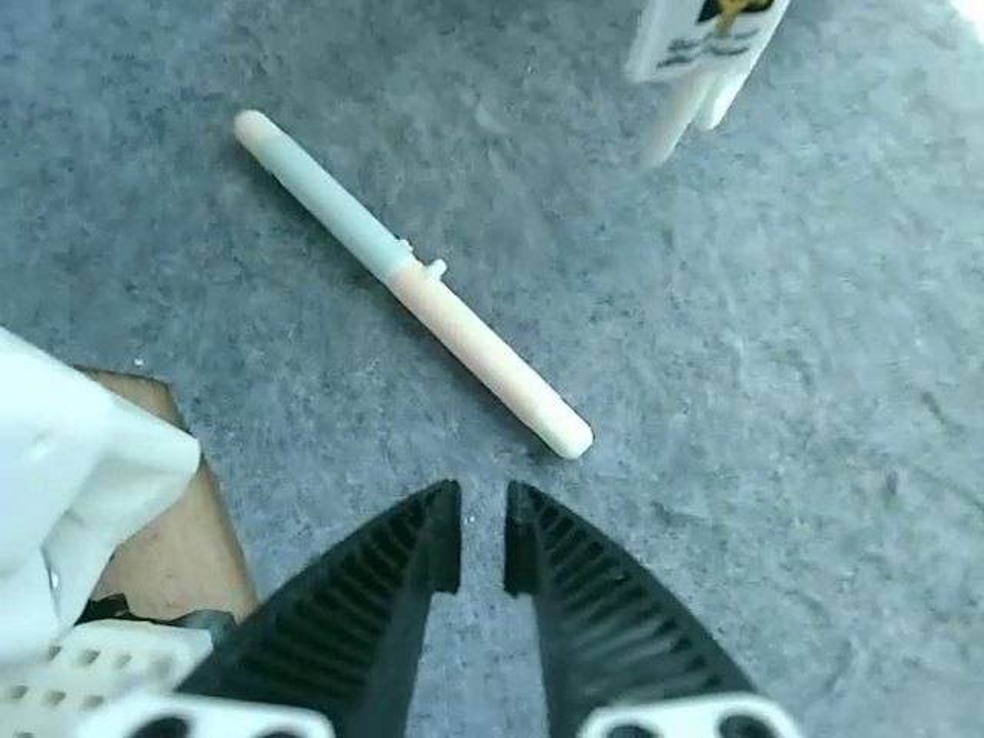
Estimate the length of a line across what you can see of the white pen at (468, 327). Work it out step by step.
Actual size: about 14.3 cm
Opposite edges: (248, 111), (589, 446)
Size in the image = sqrt((589 - 248)^2 + (446 - 111)^2) = 478 px
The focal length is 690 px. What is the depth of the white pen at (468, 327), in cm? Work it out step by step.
Depth = focal length * actual size / size in the image = 690 * 14.3 / 478 = 20.6 cm
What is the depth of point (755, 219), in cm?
21.4
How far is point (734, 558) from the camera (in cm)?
18.7
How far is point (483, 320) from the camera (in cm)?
20.4
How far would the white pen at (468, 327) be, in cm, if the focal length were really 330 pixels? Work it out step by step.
Depth = focal length * actual size / size in the image = 330 * 14.3 / 478 = 9.9 cm
